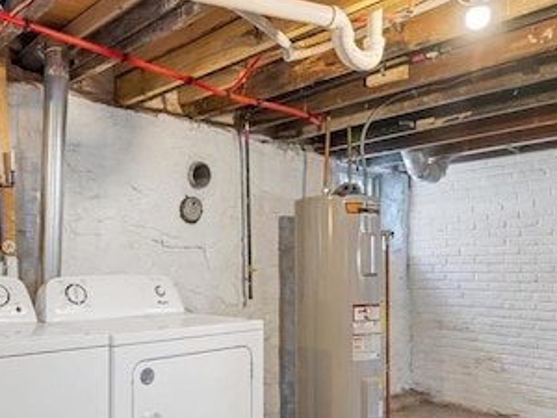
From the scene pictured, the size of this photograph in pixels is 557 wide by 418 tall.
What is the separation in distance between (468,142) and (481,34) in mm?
1914

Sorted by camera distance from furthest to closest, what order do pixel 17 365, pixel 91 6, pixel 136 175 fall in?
pixel 136 175, pixel 91 6, pixel 17 365

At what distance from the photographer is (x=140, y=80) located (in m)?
2.64

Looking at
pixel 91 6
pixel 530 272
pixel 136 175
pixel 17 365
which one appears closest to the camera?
pixel 17 365

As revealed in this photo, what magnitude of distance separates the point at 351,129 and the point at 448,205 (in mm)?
1395

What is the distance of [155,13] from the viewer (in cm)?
198

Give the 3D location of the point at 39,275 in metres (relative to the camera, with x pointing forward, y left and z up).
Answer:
(2.16, 1.02, -0.29)

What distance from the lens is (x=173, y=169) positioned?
301 cm

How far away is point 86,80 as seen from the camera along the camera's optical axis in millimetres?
2666

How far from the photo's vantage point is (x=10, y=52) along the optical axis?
2.40 meters

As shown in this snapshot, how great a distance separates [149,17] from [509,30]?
145 centimetres

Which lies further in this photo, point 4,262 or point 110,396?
point 4,262

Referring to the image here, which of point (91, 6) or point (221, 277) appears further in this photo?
point (221, 277)

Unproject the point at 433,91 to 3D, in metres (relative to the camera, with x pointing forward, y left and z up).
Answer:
(3.01, -0.79, 0.59)

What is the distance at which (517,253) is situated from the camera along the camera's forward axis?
4295 millimetres

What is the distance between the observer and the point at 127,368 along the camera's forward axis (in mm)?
1688

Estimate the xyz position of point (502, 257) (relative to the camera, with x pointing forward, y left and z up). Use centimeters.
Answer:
(436, -170, -40)

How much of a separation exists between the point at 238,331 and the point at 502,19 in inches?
58.4

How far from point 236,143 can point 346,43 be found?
167 cm

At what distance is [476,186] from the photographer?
180 inches

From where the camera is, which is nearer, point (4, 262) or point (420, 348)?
point (4, 262)

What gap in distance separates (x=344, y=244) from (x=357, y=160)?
1.35 meters

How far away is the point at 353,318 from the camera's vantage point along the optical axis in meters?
3.05
